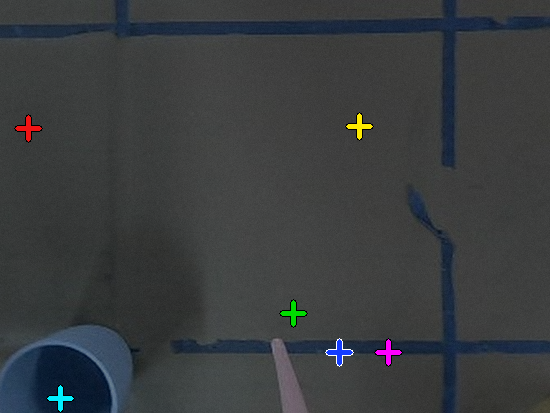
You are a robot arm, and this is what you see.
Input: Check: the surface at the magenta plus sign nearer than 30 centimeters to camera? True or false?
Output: false
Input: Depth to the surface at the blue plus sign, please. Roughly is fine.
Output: approximately 58 centimeters
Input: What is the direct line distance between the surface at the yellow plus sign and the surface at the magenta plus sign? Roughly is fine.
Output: approximately 17 centimeters
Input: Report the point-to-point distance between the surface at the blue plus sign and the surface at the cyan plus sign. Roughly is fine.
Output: approximately 21 centimeters
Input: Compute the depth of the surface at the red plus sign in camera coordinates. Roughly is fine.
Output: approximately 58 centimeters
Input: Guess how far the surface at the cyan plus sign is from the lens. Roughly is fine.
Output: approximately 56 centimeters
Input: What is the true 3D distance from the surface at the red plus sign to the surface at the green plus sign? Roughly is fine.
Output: approximately 25 centimeters
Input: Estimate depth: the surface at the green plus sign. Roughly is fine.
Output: approximately 58 centimeters
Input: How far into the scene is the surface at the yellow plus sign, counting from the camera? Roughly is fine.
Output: approximately 57 centimeters
